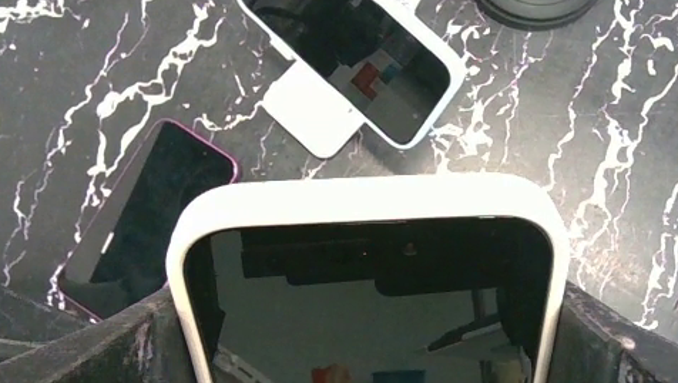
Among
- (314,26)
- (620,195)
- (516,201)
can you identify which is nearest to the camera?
(516,201)

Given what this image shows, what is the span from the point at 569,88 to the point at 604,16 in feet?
0.199

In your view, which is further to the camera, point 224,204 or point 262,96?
point 262,96

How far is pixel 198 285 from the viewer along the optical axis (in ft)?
0.386

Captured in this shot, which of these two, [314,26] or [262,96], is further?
[262,96]

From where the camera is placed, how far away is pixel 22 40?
0.486 metres

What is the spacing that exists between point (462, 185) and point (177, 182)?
0.369 meters

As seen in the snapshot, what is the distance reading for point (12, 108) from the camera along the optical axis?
1.580 feet

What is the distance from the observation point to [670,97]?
1.396ft

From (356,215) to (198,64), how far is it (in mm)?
386

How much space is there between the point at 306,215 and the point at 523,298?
4.5 centimetres

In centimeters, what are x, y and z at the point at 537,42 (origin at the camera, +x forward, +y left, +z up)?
(44.1, -14.5, 10.9)

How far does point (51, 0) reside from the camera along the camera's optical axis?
0.486 m

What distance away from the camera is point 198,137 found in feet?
1.491

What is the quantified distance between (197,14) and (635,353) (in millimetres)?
440

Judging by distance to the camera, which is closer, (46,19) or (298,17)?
(298,17)

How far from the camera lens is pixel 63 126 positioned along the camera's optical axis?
476 mm

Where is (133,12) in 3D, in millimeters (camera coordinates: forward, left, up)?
(478, 149, 132)

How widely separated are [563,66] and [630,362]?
0.391 metres

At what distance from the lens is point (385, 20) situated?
1.104ft

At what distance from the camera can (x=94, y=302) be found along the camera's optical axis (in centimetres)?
45.7

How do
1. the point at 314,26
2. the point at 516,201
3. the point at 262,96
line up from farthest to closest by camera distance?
the point at 262,96 > the point at 314,26 > the point at 516,201

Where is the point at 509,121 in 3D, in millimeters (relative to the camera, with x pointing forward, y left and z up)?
(438, -123, 50)
